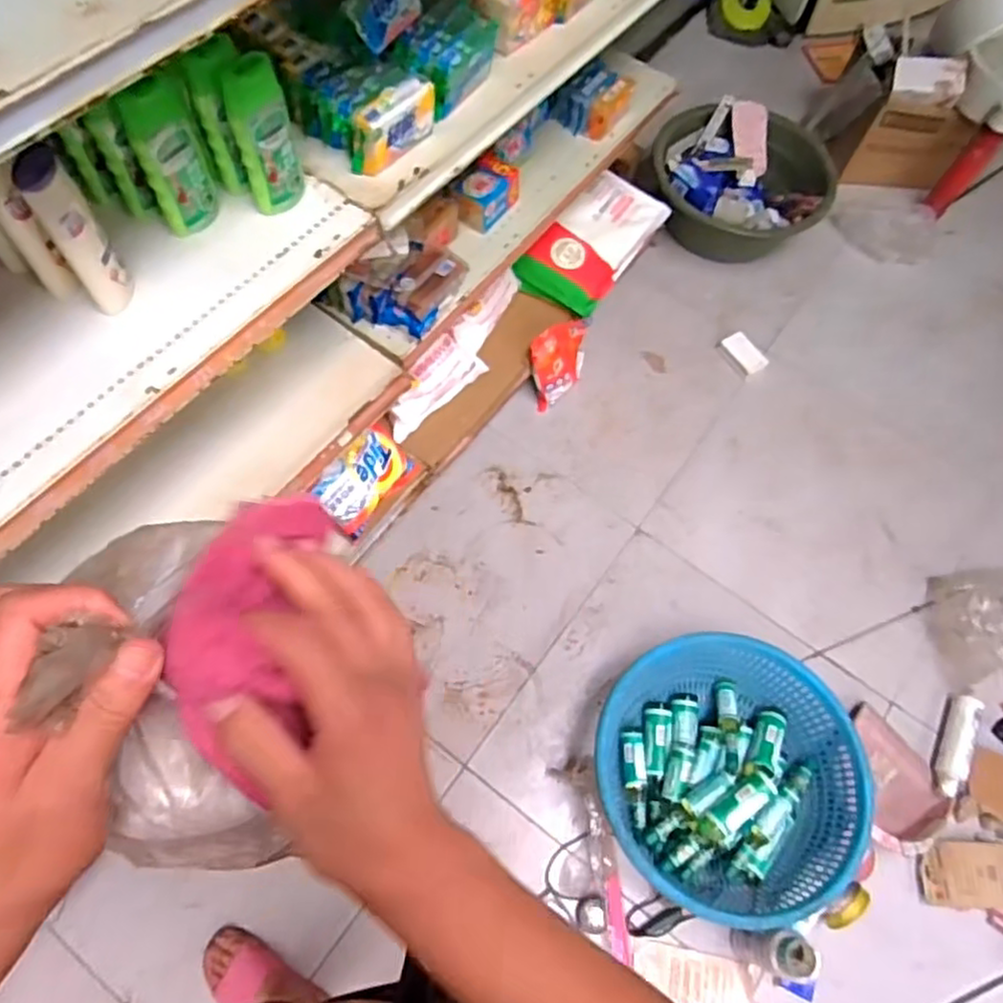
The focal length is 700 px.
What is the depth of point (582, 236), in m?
1.56
